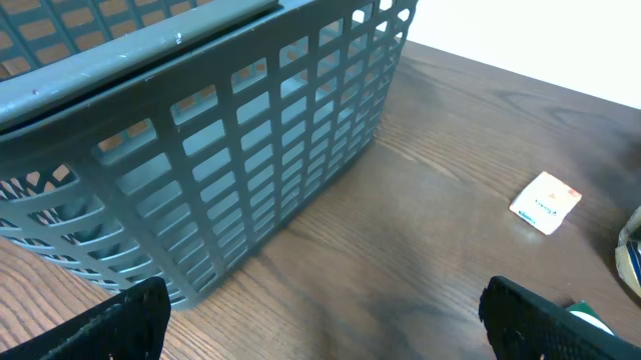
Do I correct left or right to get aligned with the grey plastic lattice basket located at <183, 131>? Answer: left
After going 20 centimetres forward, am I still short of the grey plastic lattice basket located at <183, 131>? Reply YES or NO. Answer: NO.
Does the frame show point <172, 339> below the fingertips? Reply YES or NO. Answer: YES.
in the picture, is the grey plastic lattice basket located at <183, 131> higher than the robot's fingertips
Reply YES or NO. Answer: YES.
